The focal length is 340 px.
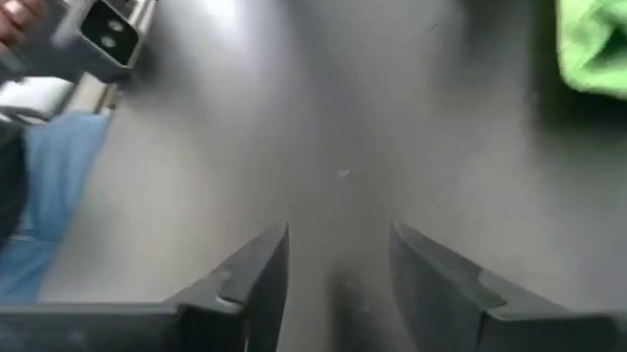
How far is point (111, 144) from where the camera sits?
242mm

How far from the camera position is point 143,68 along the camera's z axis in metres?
0.272

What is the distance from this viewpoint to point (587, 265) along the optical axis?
101 millimetres

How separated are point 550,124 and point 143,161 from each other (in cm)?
21.7

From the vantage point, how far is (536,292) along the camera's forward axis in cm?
10.4

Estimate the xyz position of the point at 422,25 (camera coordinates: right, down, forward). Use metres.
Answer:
(0.054, -0.075, 0.171)

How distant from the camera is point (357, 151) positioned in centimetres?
15.3

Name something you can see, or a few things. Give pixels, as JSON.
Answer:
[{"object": "blue trouser leg", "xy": [45, 195]}]

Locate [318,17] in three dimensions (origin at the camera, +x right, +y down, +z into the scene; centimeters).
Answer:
(0.3, -9.8, 20.9)

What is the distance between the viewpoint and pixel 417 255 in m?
0.083

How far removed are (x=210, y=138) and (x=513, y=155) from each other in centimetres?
15.4

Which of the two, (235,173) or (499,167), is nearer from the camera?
(499,167)

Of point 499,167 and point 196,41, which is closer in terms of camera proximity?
point 499,167

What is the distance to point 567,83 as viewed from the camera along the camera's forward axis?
128mm

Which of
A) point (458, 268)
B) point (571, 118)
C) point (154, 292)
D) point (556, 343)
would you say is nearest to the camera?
point (556, 343)

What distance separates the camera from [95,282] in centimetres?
18.5

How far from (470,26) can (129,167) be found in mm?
213

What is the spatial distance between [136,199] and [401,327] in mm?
165
